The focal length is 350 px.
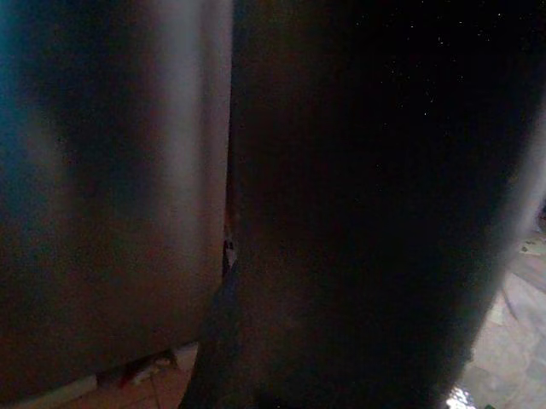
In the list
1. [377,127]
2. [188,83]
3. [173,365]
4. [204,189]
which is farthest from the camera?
[173,365]

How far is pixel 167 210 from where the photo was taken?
0.747 meters

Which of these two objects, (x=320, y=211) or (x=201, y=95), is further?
(x=201, y=95)

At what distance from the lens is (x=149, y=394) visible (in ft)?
2.943

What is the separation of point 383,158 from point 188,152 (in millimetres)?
692

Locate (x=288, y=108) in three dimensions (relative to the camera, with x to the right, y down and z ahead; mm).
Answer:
(2, -14, 50)

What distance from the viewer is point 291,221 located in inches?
2.21

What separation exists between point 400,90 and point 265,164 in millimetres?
22

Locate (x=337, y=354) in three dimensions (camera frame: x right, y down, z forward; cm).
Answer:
(1.2, 2.7, 6.3)

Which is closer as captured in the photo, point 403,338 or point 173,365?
point 403,338

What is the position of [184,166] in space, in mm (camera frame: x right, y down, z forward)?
(-180, -76, 720)

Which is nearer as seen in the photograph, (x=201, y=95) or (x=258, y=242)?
(x=258, y=242)

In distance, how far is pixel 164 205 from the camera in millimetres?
738

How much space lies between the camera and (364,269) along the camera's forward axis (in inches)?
2.22

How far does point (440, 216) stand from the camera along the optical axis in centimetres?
5.2

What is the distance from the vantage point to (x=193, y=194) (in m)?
0.760

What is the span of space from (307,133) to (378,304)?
0.031 m

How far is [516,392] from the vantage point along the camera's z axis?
103.7 centimetres

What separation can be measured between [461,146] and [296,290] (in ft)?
0.112

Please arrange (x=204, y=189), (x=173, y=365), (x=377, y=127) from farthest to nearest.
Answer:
(x=173, y=365), (x=204, y=189), (x=377, y=127)

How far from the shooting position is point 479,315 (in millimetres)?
65
